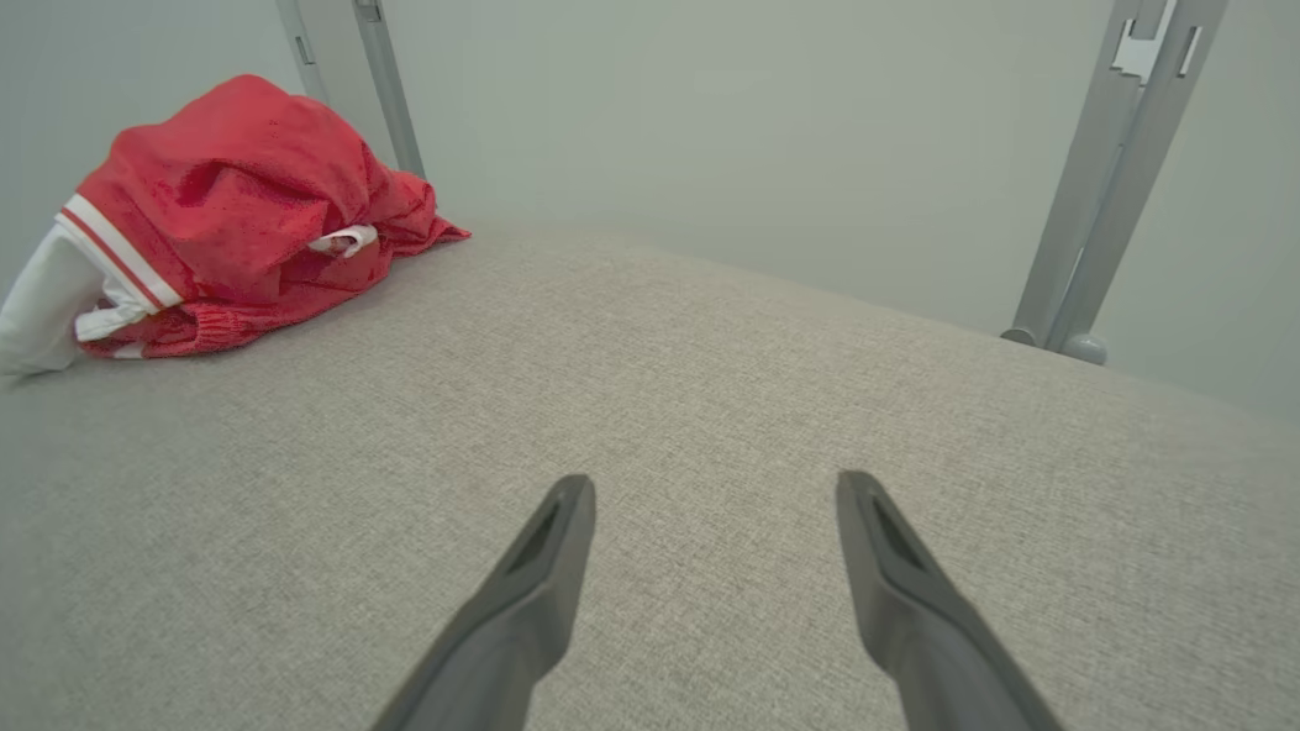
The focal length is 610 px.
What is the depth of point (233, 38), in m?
0.716
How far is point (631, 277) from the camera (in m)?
0.372
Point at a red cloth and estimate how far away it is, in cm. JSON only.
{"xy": [225, 183], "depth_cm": 29.5}
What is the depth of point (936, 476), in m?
0.228
